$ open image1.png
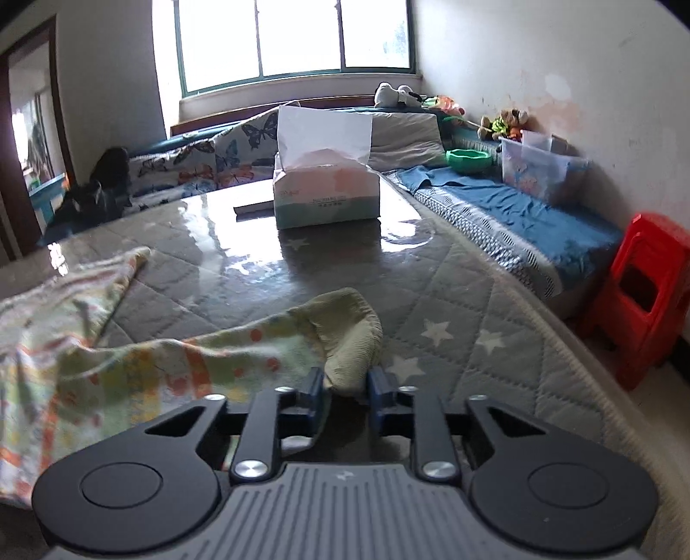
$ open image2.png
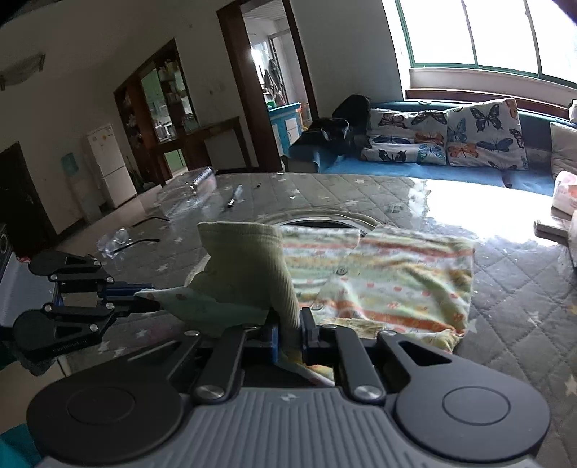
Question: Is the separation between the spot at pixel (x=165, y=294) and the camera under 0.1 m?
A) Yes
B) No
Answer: B

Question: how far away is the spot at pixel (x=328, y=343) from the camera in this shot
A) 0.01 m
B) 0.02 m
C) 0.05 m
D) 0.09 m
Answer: D

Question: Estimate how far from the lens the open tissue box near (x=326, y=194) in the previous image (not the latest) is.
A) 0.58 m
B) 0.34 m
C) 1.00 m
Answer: B

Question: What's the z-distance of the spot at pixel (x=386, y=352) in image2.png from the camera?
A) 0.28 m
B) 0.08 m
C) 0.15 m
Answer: B

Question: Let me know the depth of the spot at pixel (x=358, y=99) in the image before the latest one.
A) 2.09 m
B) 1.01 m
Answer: A

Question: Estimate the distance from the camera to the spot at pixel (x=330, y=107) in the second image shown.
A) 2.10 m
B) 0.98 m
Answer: A

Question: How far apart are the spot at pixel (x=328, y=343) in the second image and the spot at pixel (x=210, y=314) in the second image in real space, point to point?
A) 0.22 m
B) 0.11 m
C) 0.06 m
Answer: B

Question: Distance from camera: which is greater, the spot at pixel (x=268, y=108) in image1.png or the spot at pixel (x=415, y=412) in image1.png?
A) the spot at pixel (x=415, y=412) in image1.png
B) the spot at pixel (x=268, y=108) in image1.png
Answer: B

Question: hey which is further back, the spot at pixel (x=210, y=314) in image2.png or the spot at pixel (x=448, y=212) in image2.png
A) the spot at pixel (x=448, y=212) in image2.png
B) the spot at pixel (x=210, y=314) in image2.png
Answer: A

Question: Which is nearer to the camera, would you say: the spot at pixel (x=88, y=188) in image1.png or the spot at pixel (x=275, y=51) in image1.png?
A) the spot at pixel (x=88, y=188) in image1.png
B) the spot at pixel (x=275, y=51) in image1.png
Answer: A

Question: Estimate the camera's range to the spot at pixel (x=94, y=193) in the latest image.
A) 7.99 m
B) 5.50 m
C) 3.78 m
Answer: C

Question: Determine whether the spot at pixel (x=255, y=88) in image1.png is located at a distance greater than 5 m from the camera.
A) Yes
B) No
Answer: B

